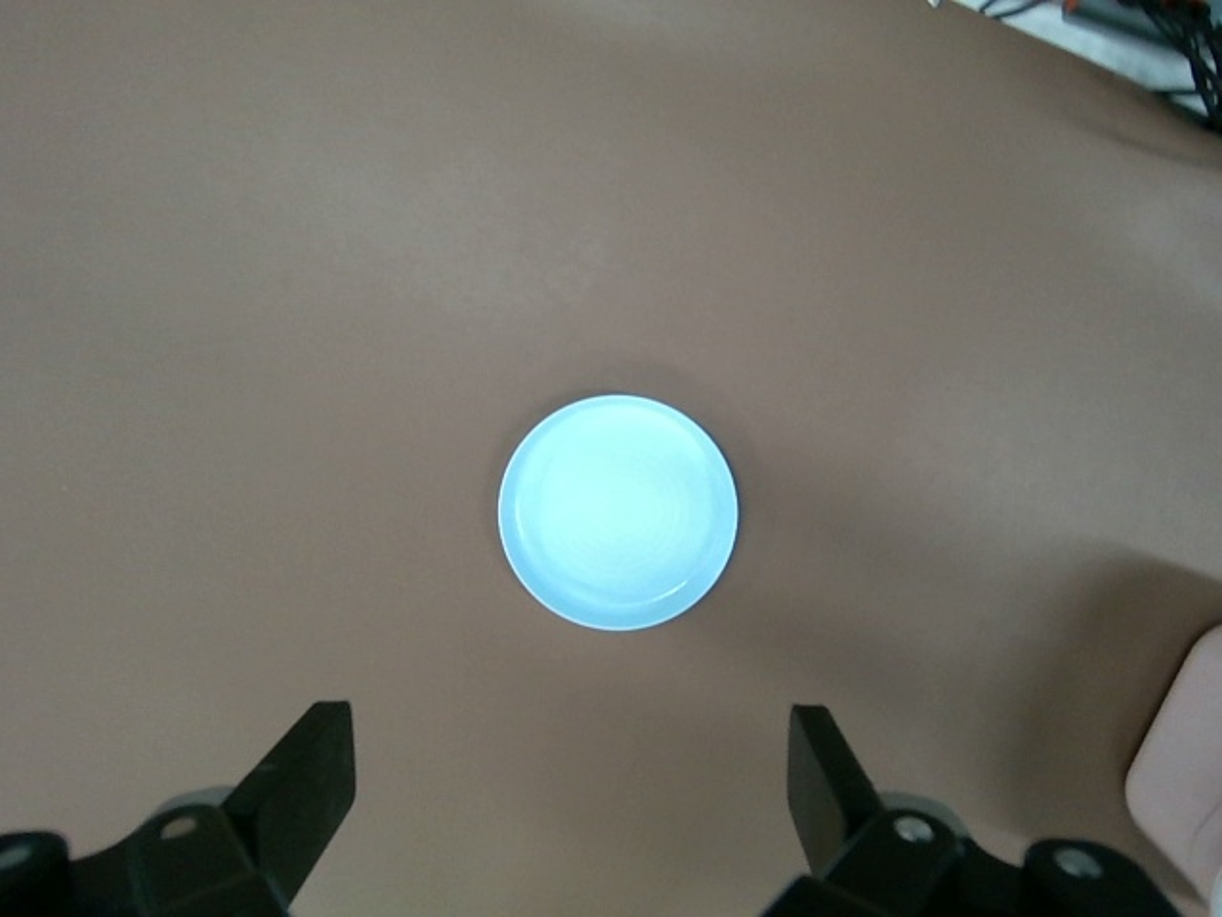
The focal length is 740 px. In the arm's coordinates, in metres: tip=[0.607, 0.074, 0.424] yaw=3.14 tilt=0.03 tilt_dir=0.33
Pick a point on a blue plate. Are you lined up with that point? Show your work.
Blue plate: pixel (619, 511)
Spot straight below the gripper: (619, 492)
Error right in the picture ≈ -0.001 m
Error up in the picture ≈ -0.014 m
Picture right, in the arm's axes = (cos(yaw), sin(yaw)) = (cos(3.14), sin(3.14)) = (-1.000, 0.002)
Picture up, in the arm's axes = (-sin(yaw), cos(yaw)) = (-0.002, -1.000)
Move = error right · picture right + error up · picture up = -0.001 · (-1.000, 0.002) + (-0.014) · (-0.002, -1.000) = (0.001, 0.014) m
Goal = tip + move = (0.607, 0.074) + (0.001, 0.014) = (0.608, 0.088) m
Length of the move = √(0.001² + 0.014²) = 0.014 m
Lined up (within 0.02 m)? 0.014 < 0.02, so yes
